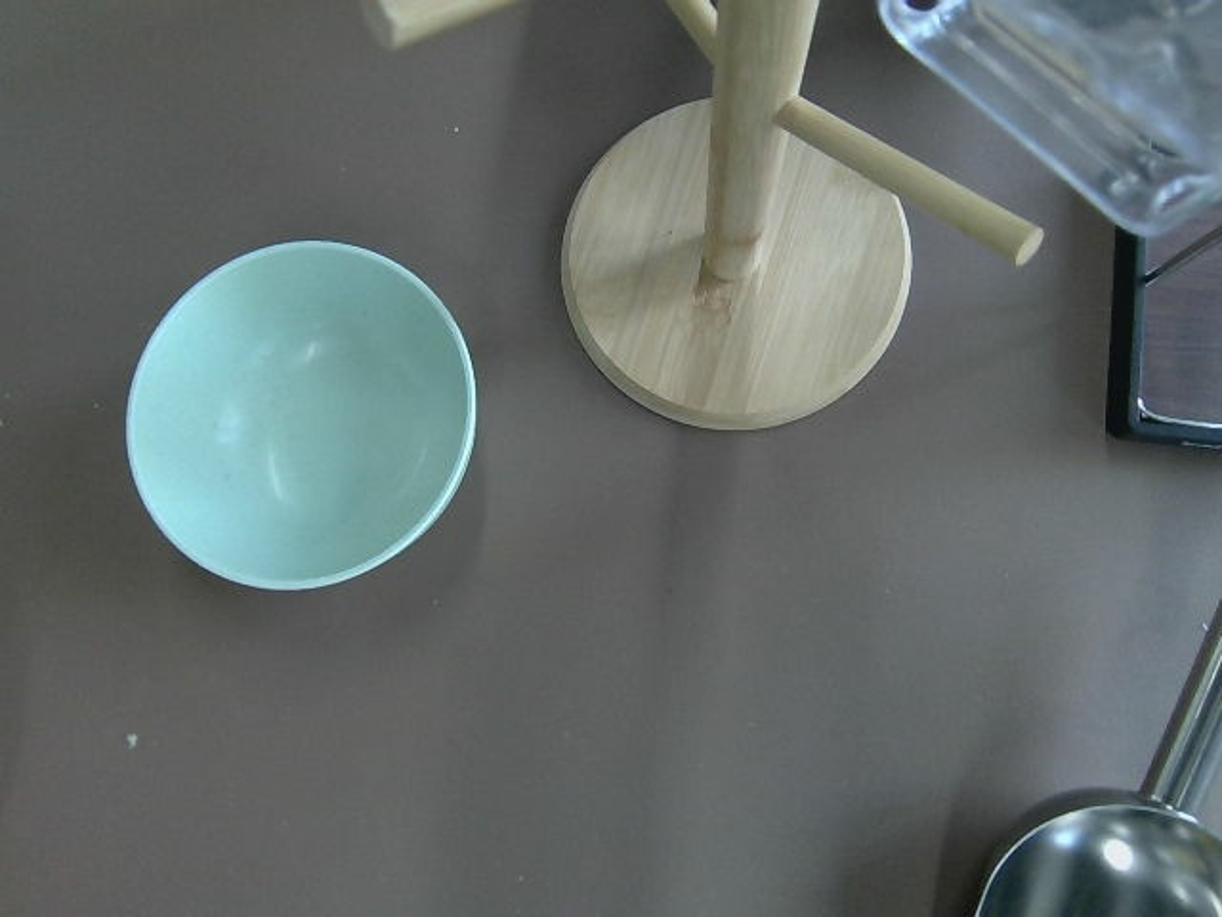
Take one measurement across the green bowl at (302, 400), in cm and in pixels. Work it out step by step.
Real span ~ 13.4 cm
Edges: (140, 495), (461, 335)
Apparent span = sqrt((461 - 140)**2 + (495 - 335)**2) = 359 px
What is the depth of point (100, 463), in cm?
39.3
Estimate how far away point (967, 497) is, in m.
0.364
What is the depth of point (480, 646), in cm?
36.7
